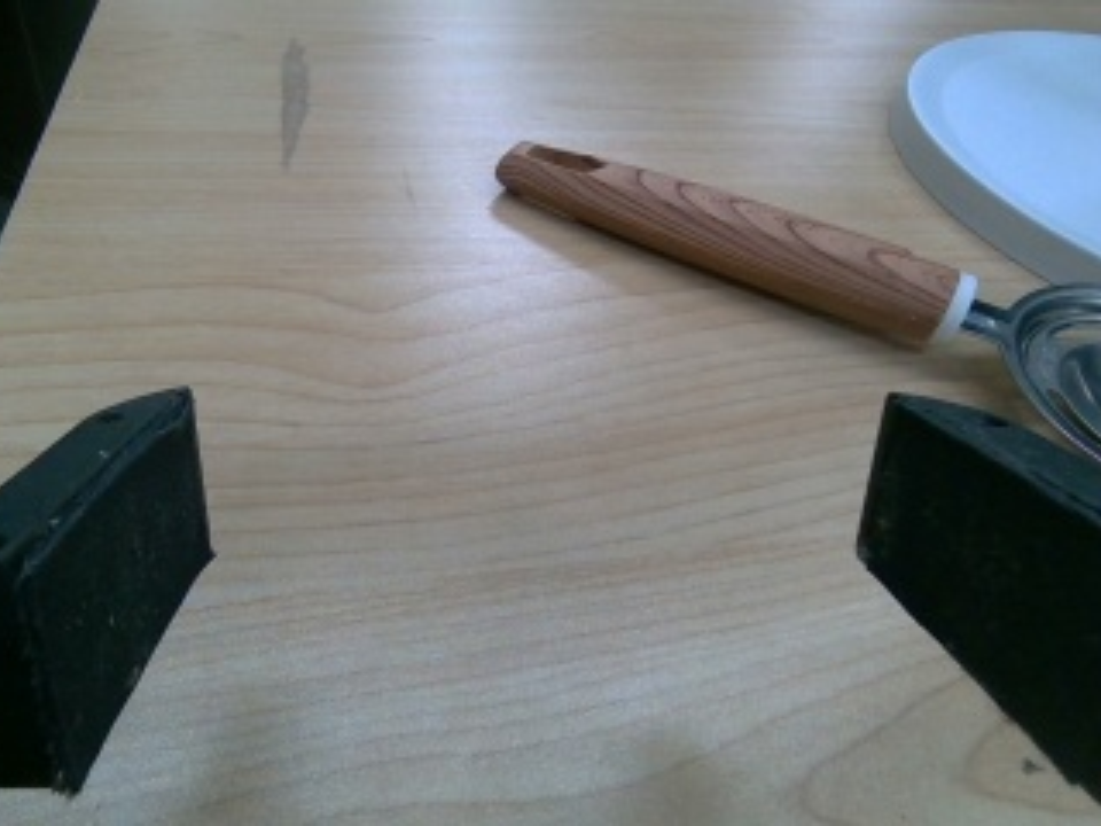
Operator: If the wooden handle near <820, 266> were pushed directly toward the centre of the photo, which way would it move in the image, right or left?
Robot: left
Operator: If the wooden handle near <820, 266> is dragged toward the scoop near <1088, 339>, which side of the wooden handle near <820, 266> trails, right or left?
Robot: left
